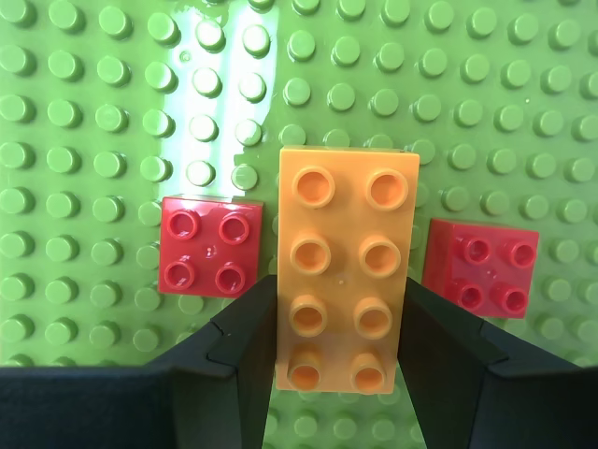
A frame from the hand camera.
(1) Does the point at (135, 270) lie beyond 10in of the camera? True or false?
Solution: False.
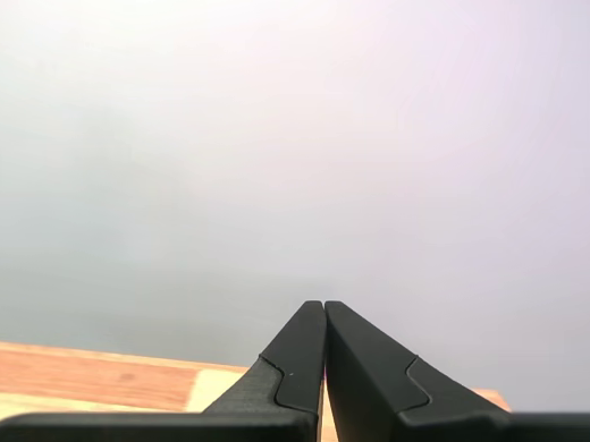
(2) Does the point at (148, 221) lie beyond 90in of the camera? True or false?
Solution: False.
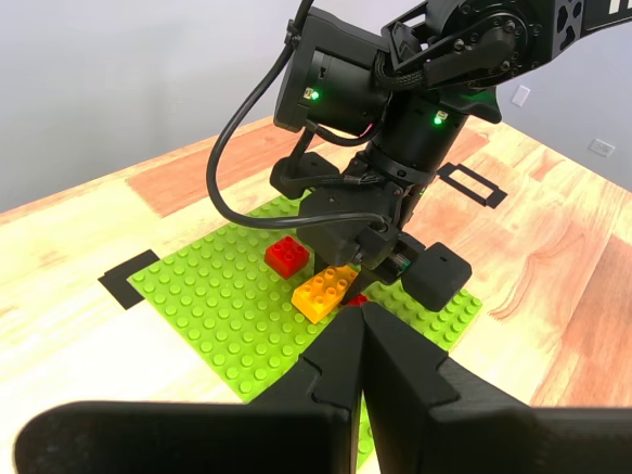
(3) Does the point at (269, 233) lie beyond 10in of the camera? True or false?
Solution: True.
